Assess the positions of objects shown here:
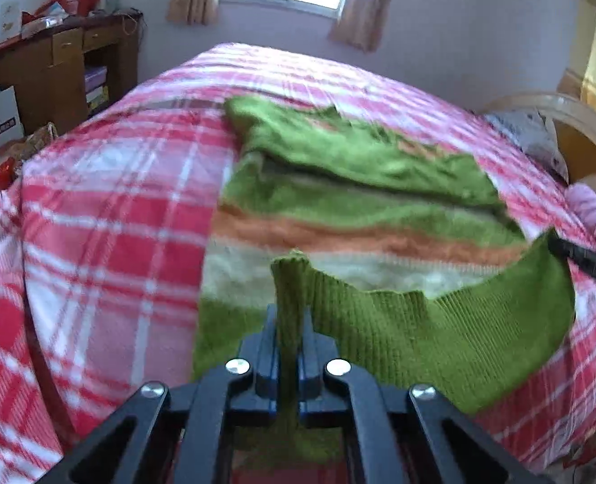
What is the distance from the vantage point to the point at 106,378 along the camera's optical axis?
11.1cm

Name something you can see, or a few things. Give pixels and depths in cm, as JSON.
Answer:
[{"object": "green sweater", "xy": [340, 189], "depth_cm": 26.4}]

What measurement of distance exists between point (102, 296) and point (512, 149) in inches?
57.54

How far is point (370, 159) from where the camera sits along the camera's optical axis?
0.314 meters

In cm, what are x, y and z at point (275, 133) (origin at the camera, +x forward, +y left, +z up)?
(25.3, 2.2, 10.6)

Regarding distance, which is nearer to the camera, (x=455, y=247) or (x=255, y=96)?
(x=455, y=247)

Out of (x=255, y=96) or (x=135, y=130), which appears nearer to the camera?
(x=135, y=130)

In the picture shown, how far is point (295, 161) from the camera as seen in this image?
249 mm

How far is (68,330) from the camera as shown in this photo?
0.375ft

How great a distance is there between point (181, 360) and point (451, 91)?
2.755 metres

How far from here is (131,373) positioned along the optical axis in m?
0.120

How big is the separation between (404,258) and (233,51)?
41.68 inches

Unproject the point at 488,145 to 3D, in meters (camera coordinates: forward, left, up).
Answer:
(0.757, -0.677, 0.341)

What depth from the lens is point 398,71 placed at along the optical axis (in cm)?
188.8

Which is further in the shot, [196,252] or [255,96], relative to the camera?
[255,96]

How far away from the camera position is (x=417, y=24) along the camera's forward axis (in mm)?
1565

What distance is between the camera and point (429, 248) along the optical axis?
235mm

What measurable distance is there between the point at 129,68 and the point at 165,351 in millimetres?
2328
